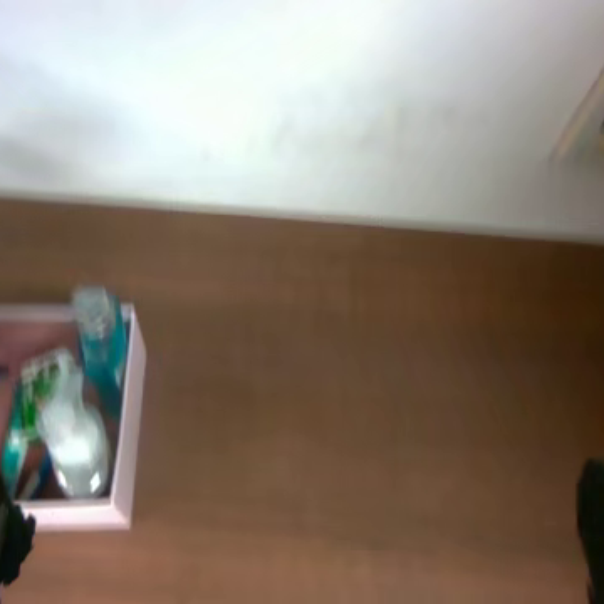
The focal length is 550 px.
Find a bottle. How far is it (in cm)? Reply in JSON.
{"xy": [99, 319], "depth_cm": 45.4}
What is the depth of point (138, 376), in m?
0.567
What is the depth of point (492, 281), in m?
0.717
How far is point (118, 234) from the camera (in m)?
0.719
